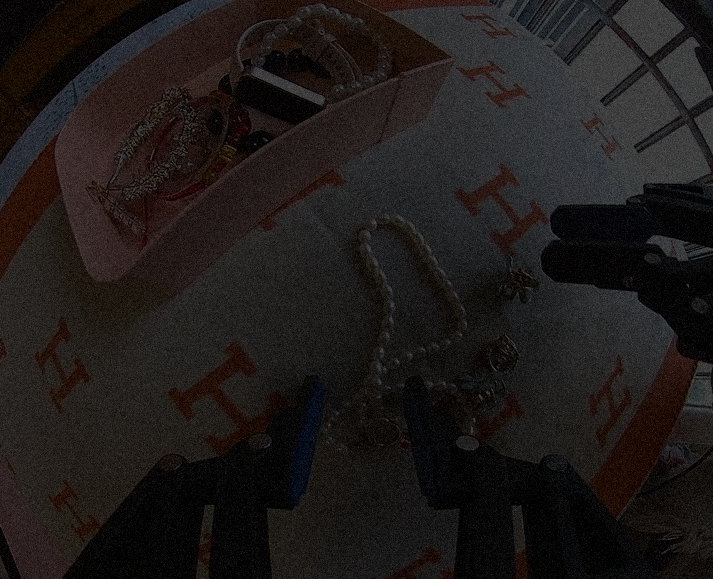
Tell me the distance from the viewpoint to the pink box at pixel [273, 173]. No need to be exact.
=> 0.11 meters
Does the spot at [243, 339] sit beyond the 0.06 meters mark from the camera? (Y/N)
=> Y
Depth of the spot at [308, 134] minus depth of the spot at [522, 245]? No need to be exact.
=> -0.05 meters
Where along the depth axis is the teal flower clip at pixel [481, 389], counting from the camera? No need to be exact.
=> 0.12 meters
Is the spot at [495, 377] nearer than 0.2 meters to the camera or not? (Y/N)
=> Y
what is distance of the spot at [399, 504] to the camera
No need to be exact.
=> 0.12 meters
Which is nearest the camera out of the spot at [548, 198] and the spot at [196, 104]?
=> the spot at [196, 104]
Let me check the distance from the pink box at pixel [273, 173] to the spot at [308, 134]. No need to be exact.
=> 0.02 meters
